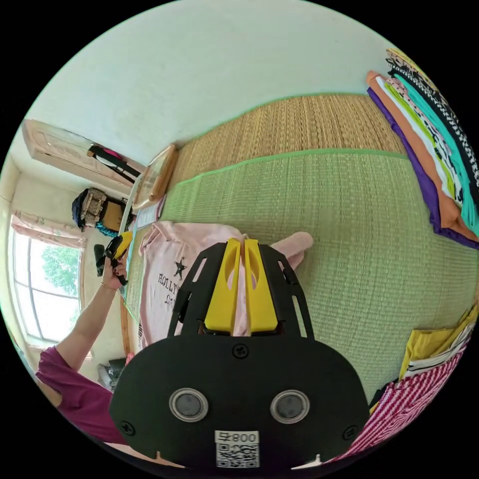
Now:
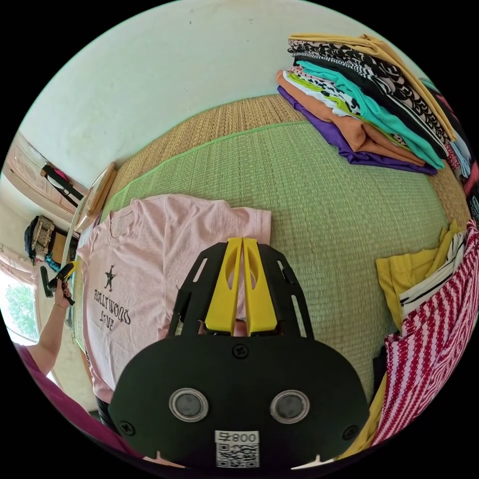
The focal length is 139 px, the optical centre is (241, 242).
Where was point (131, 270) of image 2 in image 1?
hidden
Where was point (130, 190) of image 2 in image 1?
[203, 184]
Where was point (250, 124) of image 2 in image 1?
[347, 138]
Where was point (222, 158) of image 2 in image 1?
[321, 183]
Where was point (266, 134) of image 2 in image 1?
[368, 163]
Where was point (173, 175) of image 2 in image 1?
[260, 184]
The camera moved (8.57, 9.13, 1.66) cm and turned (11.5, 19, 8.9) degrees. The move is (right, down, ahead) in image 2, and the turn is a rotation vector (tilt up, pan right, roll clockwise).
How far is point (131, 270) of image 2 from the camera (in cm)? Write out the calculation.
Match in image 1: hidden, so can't triangulate
Depth ≈ 23.0 cm
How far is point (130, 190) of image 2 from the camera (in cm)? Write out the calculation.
Match in image 1: (203, 184)
Lens distortion: too large to triangulate
Depth ≈ 33.4 cm
